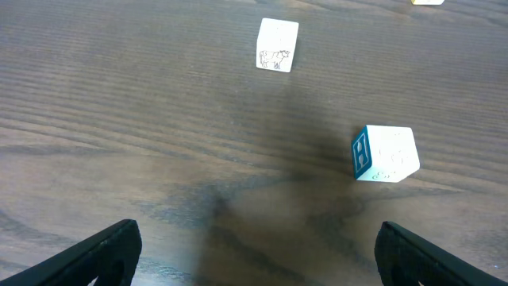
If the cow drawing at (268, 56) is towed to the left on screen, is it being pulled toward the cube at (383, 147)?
no

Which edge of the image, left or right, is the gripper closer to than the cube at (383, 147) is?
left

